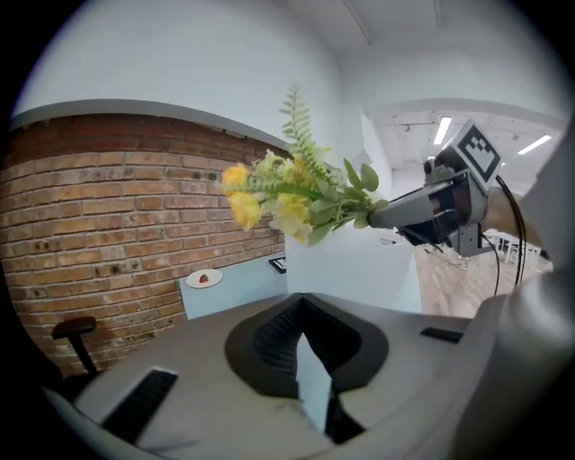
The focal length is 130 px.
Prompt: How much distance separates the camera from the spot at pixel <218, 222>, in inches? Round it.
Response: Approximately 23in.

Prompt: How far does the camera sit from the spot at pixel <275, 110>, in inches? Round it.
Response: Roughly 23in from the viewpoint.

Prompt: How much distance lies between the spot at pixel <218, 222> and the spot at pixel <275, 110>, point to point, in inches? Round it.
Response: About 25in, straight-line.

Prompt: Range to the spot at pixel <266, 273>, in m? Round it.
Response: 0.59m.

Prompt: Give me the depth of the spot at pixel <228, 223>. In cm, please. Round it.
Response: Roughly 62cm from the viewpoint.

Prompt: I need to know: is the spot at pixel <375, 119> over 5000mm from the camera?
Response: No

